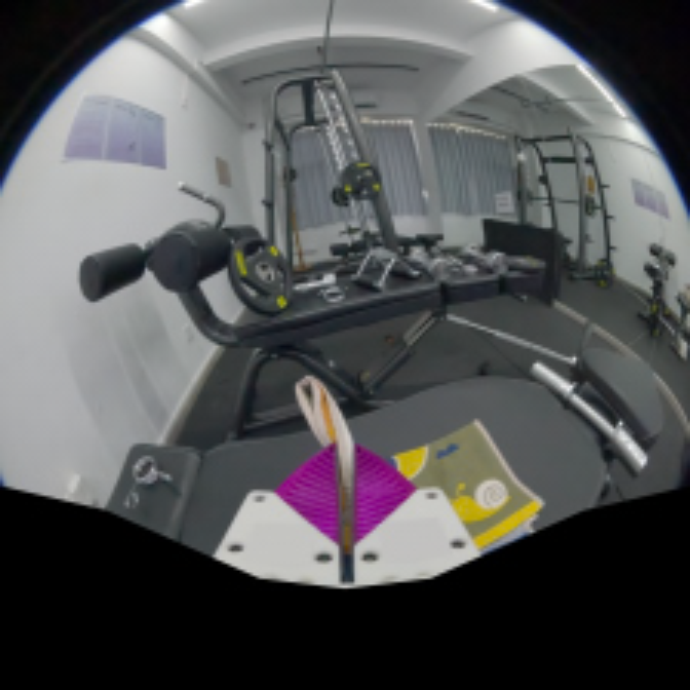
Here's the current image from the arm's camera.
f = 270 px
- Report the depth value at the spot at pixel (260,389). No need to be exact. Don't use digits.
- One hundred fifty-four centimetres.
- Report the depth value at the spot at pixel (463,361). No need to be exact. Don't use digits.
- One hundred forty-nine centimetres.
- Report the depth value at the spot at pixel (457,177). No need to be exact. Don't use digits.
- Three hundred ninety-nine centimetres.
- Report the depth value at the spot at pixel (306,244). No need to be exact. Don't use digits.
- Four hundred forty-three centimetres.
